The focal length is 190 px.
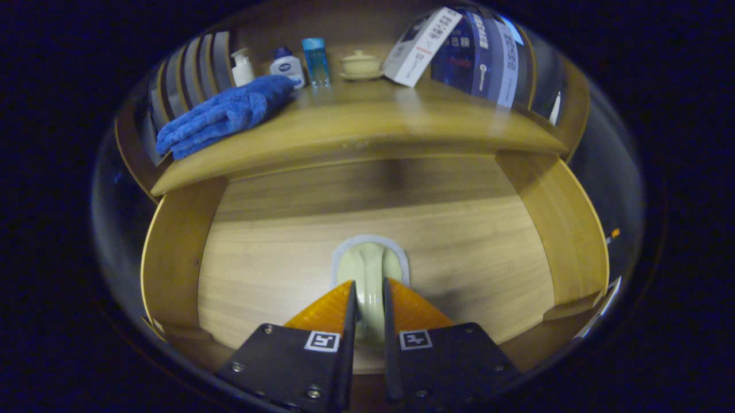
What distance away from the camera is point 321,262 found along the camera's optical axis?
18.7cm

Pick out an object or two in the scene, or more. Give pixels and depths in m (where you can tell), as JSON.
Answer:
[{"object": "small white bottle", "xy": [287, 66]}, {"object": "saucer", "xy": [362, 77], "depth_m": 0.243}, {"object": "wooden drawer", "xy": [178, 252]}, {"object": "blue bottle", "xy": [316, 59]}, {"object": "tilted white box", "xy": [420, 46]}, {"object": "pale green spoon", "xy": [370, 261], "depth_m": 0.157}]

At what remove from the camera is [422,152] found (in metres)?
0.28

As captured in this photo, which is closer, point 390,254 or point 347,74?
point 390,254

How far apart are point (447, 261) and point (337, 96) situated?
0.27 m

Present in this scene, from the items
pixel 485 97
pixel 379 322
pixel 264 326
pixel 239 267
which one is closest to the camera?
pixel 264 326

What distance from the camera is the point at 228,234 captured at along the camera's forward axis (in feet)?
0.68

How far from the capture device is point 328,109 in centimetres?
17.0

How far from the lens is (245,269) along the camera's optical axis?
7.04 inches

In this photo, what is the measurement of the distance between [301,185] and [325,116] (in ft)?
0.42

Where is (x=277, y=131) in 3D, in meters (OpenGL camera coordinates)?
(-0.089, 0.090, -0.145)

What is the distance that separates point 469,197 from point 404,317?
20.6cm

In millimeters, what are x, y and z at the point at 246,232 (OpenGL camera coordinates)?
(-166, -28, -209)

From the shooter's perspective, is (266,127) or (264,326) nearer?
(264,326)

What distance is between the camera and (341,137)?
125 millimetres

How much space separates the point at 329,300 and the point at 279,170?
0.820 feet

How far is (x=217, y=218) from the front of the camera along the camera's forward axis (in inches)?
8.78

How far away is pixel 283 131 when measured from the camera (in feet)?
0.47
